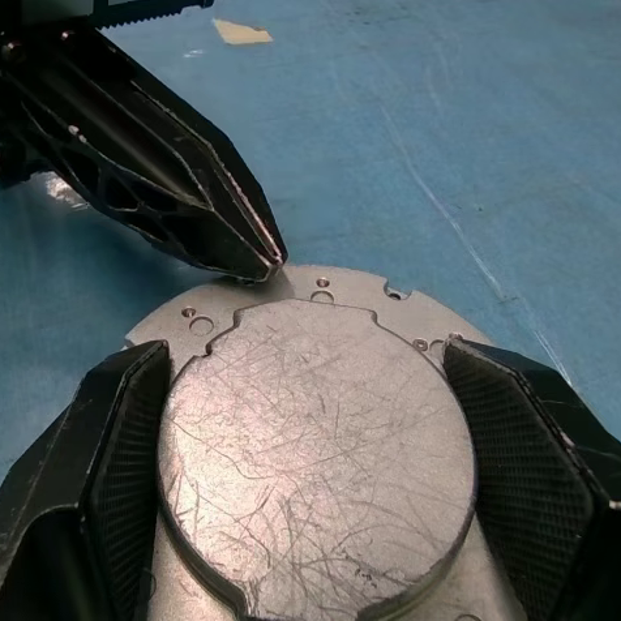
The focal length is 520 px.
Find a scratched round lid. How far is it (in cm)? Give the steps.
Position in the image: (316, 458)
Opposite edges: (167, 523), (455, 402)
Size in pixels = √((455 - 167)² + (523 - 402)²) = 312 px
Actual size ≈ 5.1 cm
Depth = focal length · actual size / size in pixels = 520 · 5.1 / 312 = 8.5 cm
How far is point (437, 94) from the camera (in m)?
0.237
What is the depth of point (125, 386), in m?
0.080
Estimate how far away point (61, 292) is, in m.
0.160
